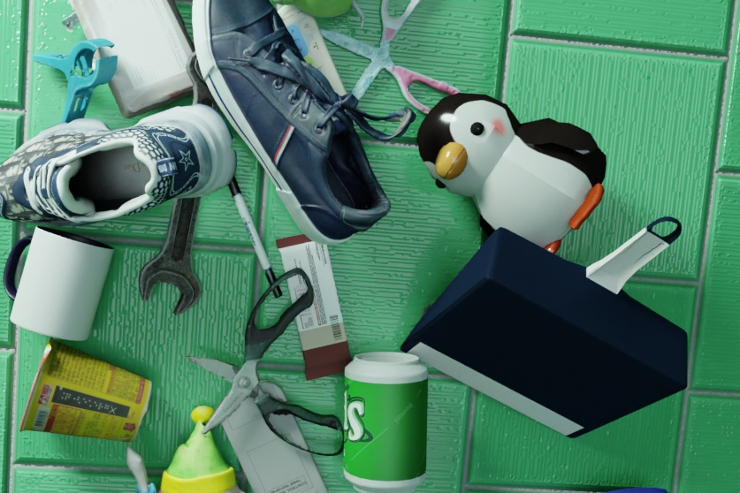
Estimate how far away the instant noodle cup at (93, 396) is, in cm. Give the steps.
Edges: (32, 383), (141, 422)
Real size ~ 11.8 cm
Apparent size = sqrt((141 - 32)**2 + (422 - 383)**2) = 116 px
Focal length ~ 810 px
Depth = focal length * real size / apparent size = 810 * 11.8 / 116 = 82.4 cm
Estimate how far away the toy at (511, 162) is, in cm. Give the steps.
Edges: (416, 137), (601, 199)
Real size ~ 20.1 cm
Apparent size = sqrt((601 - 416)**2 + (199 - 137)**2) = 195 px
Depth = focal length * real size / apparent size = 810 * 20.1 / 195 = 83.5 cm
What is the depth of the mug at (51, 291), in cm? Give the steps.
Edges: (67, 233), (38, 333)
Real size ~ 10.6 cm
Apparent size = sqrt((67 - 38)**2 + (333 - 233)**2) = 104 px
Depth = focal length * real size / apparent size = 810 * 10.6 / 104 = 82.6 cm
